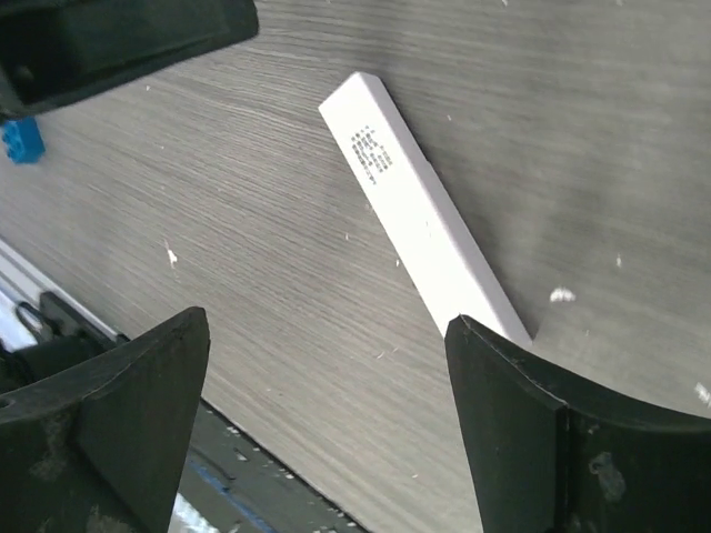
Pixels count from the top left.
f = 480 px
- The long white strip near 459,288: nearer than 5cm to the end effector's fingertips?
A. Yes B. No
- B.
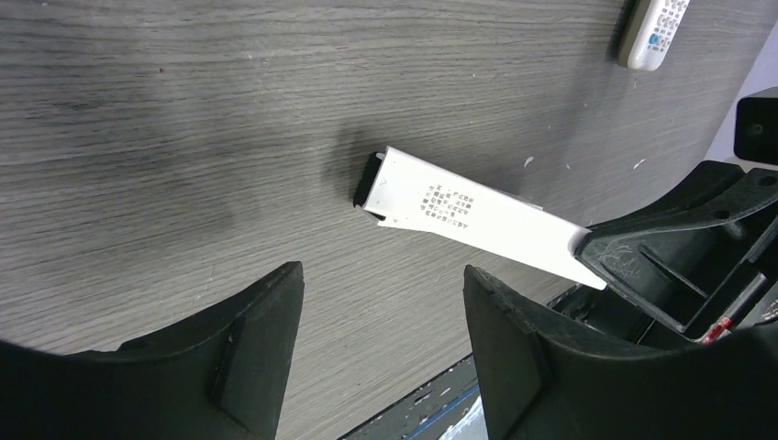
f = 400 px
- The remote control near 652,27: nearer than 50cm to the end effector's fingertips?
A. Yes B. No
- A.
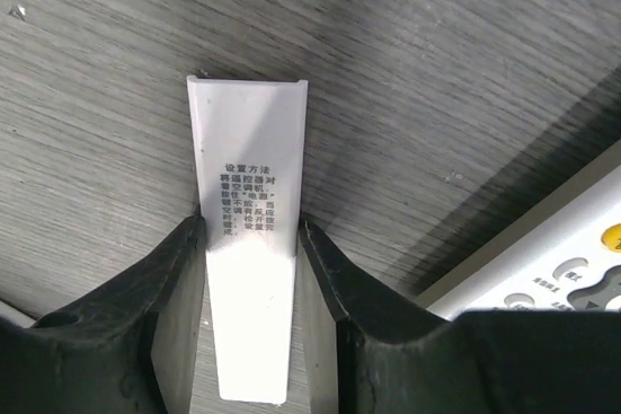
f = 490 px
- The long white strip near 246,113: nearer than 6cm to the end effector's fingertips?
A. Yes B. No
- A.
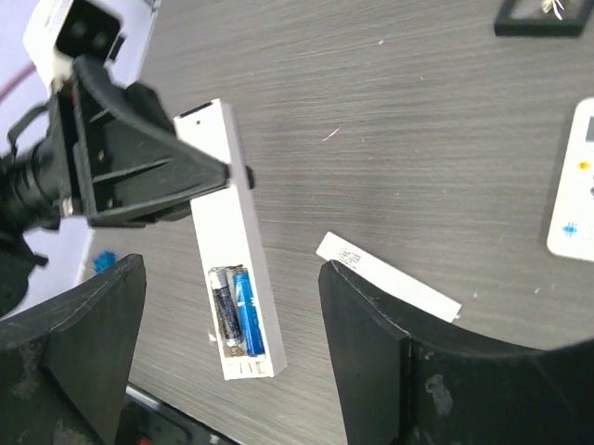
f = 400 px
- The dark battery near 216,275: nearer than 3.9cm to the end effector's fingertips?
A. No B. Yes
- A.
